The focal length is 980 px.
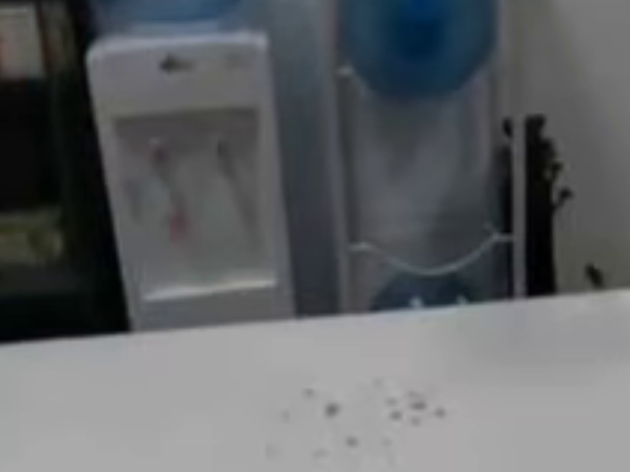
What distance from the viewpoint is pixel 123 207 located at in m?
1.75

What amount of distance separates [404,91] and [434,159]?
0.45 m

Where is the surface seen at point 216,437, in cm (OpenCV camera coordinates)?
(-5.9, 12.3, 59.3)

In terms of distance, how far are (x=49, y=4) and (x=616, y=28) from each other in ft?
3.67

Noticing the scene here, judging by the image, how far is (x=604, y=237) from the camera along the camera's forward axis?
218.2cm

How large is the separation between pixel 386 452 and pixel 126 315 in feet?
4.83

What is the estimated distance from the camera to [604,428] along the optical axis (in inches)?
21.88

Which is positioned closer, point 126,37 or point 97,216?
point 126,37

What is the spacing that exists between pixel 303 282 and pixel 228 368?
4.904 ft

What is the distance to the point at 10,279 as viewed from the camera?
75.53 inches

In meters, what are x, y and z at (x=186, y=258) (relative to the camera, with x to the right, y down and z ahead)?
(-0.225, 0.044, 1.793)

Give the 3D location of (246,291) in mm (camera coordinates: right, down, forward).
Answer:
(-120, 103, 1797)

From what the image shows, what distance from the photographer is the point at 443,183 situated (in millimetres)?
2142

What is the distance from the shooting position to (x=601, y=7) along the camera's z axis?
2032mm

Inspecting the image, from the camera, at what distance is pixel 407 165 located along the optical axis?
2130 mm

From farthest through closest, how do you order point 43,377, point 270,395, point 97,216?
point 97,216 > point 43,377 > point 270,395

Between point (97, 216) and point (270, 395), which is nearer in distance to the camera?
point (270, 395)

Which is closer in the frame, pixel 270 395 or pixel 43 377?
pixel 270 395

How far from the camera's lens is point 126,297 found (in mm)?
1791

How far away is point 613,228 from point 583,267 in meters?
0.11

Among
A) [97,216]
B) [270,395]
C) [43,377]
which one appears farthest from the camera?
[97,216]

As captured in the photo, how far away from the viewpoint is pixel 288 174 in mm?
2110

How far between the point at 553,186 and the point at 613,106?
0.696ft
